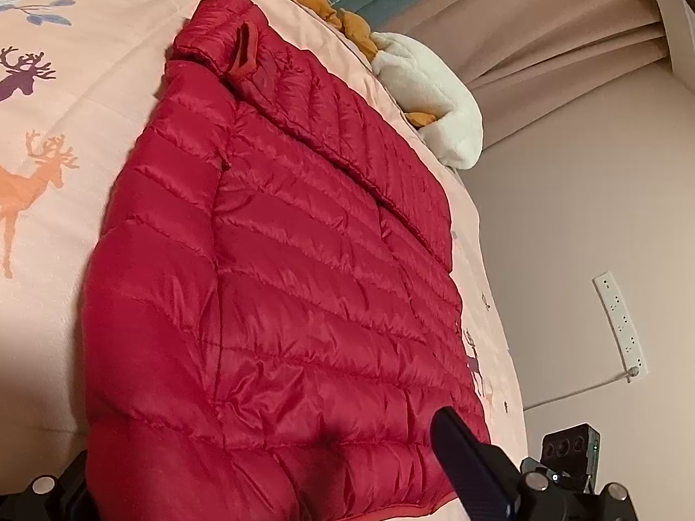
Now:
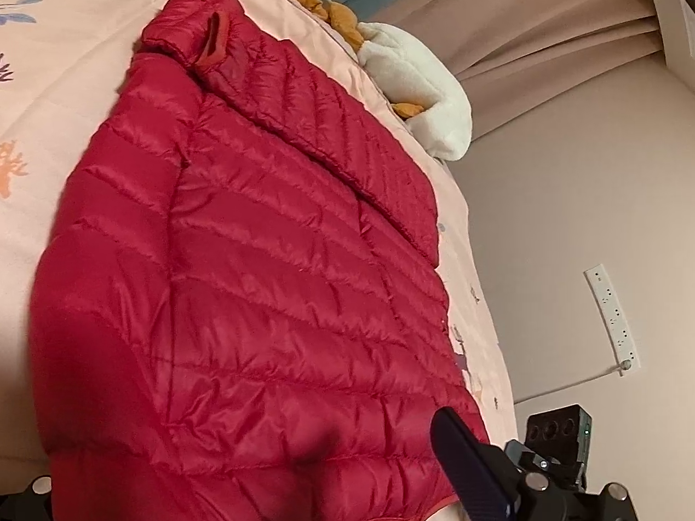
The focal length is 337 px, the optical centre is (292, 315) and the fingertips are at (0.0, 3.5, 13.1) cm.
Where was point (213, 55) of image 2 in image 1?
[245, 65]
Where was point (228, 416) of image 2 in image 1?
[270, 397]
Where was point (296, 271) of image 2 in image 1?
[328, 269]
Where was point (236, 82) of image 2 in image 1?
[267, 91]
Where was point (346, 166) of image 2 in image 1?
[367, 173]
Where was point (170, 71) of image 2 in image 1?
[204, 79]
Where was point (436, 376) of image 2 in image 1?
[451, 374]
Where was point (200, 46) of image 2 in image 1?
[231, 56]
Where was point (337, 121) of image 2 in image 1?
[358, 130]
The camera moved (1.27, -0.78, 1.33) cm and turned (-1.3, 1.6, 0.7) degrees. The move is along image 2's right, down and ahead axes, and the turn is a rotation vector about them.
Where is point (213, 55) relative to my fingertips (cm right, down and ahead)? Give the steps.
In image 1: (245, 65)
Lens distortion: too large to triangulate
Estimated depth ~ 18.6 cm
Right of the camera ~ -5.8 cm
Down from the camera ~ -19.0 cm
Offset = (right, down, depth) - fingertips = (-5.8, -19.0, 18.6) - (0.0, 3.5, 13.1) = (-5.8, -22.5, 5.5) cm
Between the fingers? no
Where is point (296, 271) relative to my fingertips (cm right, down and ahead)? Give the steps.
In image 1: (328, 269)
Lens distortion: small
Without the rotation = (328, 269) rotated by (1.3, -1.6, -0.7) degrees = (318, 261)
Shift in x = 318 - 296 = 22 px
Pixels from centre = 318 - 292 = 26 px
Depth = (focal length * move right - pixels from centre * move ahead) / shift = (337 * 1.27 - 26 * 1.33) / 22 = (427.99 - 34.58) / 22 = 393.41 / 22 = 17.9 cm
Right of the camera = (x - centre x) * depth / focal length = (296 - 292) * 17.9 / 337 = 0.2 cm
Down from the camera = (y - centre y) * depth / focal length = (271 - 315) * 17.9 / 337 = -2.3 cm
Offset = (right, down, depth) - fingertips = (0.2, -2.3, 17.9) - (0.0, 3.5, 13.1) = (0.2, -5.8, 4.8) cm
Between the fingers? no
